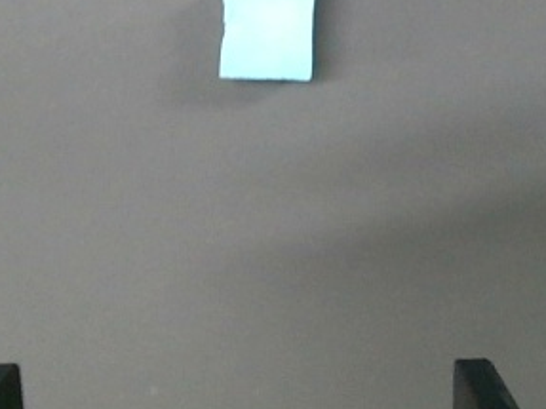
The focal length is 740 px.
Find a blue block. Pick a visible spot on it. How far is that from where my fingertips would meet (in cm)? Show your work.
Where the fingertips would meet: pixel (241, 408), depth ≈ 16.4 cm
Blue block: pixel (267, 12), depth ≈ 45.7 cm
Ahead = object depth - fingertip depth = 45.7 - 16.4 = 29.3 cm
Right of the fingertips ≈ -0.2 cm
Down from the fingertips ≈ -13.5 cm
Distance = √(ahead² + right² + down²) = √(29.3² + (-0.2)² + (-13.5)²) = 32.3 cm
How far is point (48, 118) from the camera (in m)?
0.525
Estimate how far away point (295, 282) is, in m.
0.549
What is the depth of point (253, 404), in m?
0.568
